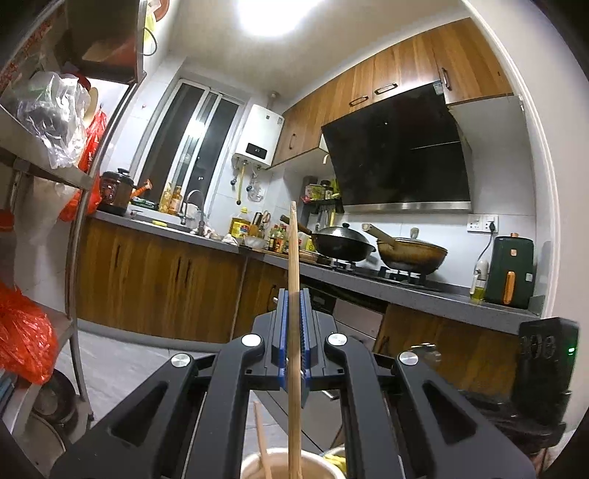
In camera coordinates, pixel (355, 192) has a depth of 1405 mm.
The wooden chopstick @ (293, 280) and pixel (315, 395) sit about 792 mm from each other.
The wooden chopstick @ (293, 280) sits 131 mm from the camera.
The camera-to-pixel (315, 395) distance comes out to 698 mm.
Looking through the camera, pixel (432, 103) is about 736 mm away.
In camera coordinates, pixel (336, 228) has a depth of 1145 mm.
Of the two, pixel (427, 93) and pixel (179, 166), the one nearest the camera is pixel (427, 93).
